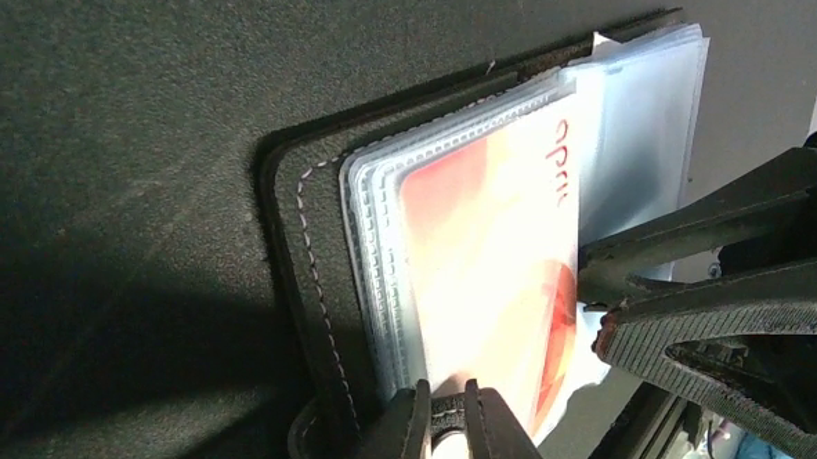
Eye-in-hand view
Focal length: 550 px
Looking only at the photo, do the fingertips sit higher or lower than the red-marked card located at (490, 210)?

lower

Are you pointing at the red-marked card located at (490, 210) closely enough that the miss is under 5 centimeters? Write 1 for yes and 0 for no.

1

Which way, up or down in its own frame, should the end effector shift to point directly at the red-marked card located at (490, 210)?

up

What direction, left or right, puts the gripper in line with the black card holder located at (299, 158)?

left

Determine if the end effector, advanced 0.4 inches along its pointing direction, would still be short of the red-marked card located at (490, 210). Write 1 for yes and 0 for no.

1

